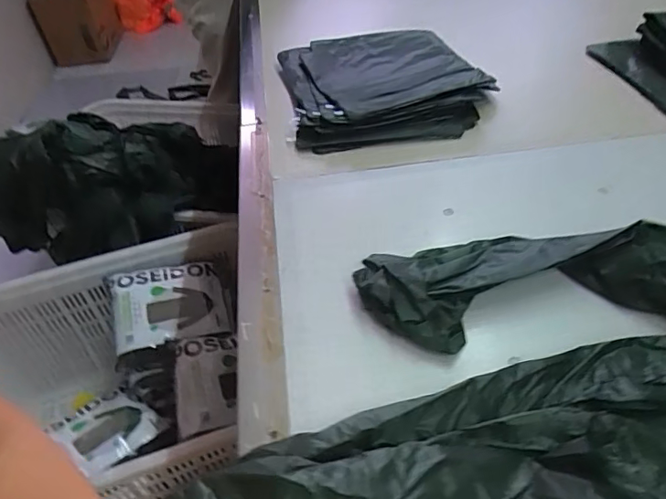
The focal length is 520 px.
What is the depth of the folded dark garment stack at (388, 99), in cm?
94.8
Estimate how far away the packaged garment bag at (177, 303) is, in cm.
122.1
